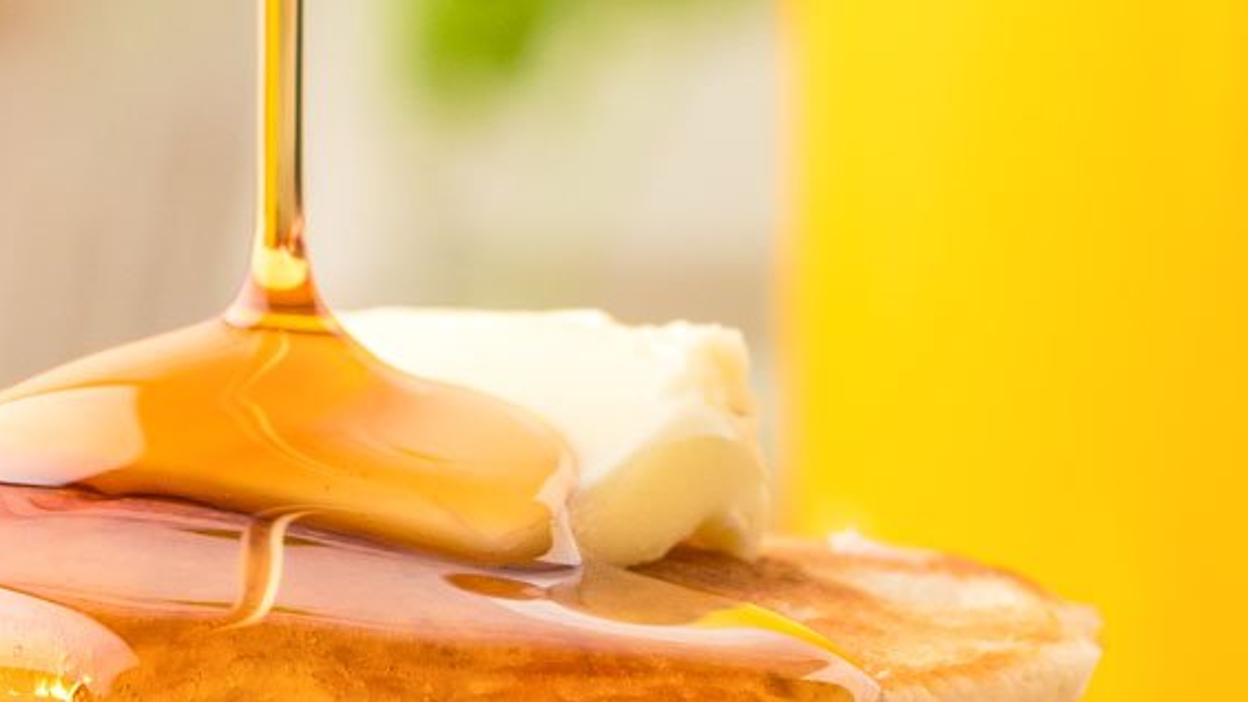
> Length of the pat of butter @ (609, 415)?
0.026 m
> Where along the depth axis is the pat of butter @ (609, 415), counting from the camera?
0.482 m
